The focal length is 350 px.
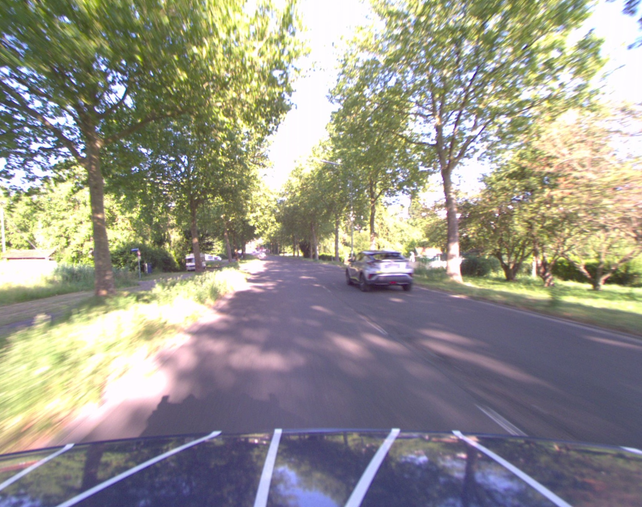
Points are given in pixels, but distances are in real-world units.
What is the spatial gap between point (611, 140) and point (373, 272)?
16.2 m

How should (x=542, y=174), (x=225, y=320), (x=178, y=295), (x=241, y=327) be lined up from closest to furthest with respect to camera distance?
(x=241, y=327) → (x=225, y=320) → (x=178, y=295) → (x=542, y=174)

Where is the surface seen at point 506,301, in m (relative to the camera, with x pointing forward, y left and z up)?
(10.06, -4.89, -1.30)

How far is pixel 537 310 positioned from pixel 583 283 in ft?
71.5

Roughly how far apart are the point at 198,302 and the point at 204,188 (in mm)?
13070

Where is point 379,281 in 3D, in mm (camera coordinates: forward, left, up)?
(11276, -1751, -902)

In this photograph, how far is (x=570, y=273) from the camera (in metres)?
30.1

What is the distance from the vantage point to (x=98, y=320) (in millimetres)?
7553

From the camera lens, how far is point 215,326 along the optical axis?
25.7 feet

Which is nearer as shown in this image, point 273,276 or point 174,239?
point 273,276

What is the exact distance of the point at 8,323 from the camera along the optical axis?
12592 mm

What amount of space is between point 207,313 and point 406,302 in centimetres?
581

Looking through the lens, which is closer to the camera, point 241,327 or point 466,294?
point 241,327

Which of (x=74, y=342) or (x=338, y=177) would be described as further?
(x=338, y=177)

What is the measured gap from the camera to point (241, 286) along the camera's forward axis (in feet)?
55.3

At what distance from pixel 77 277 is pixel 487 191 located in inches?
1201

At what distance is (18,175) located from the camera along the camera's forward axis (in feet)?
45.5

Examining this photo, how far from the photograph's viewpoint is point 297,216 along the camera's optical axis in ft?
199

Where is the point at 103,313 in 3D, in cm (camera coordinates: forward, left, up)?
(840, 571, -158)

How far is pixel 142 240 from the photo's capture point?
40.6m

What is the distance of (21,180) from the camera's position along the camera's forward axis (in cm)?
1337

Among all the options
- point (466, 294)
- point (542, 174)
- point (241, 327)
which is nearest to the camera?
point (241, 327)

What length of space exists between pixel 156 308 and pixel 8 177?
479 inches
